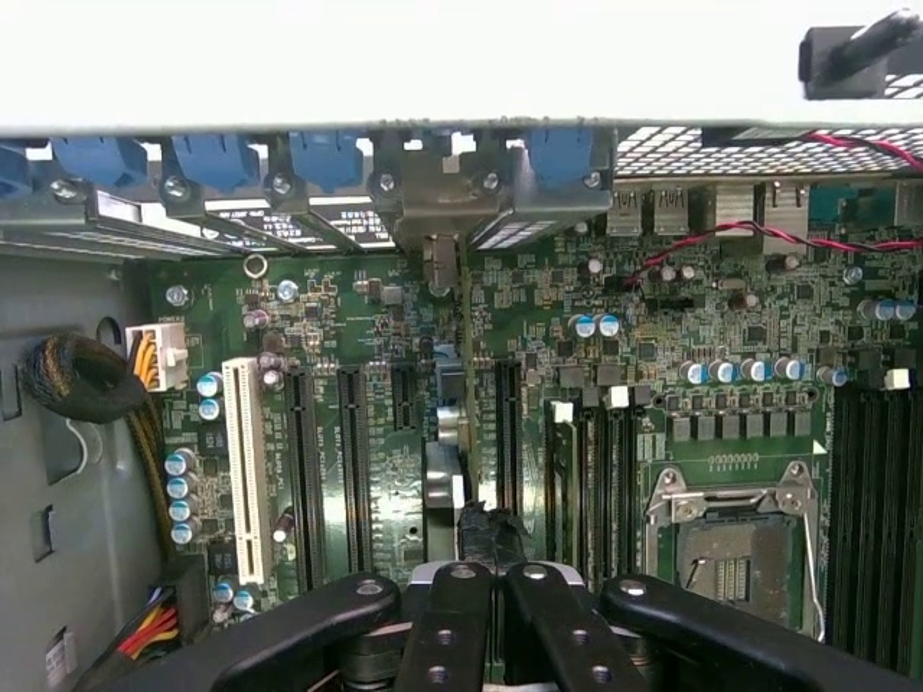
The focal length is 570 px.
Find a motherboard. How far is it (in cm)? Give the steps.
Position in the image: (652, 414)
Edges: (161, 401), (910, 429)
Span in pixels = √((910 - 161)² + (429 - 401)²) = 750 px
Real span ≈ 30.8 cm
Distance = focal length · real span / span in pixels = 570 · 30.8 / 750 = 23.4 cm
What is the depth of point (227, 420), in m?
0.218
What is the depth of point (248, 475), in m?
0.213
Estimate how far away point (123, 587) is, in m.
0.201
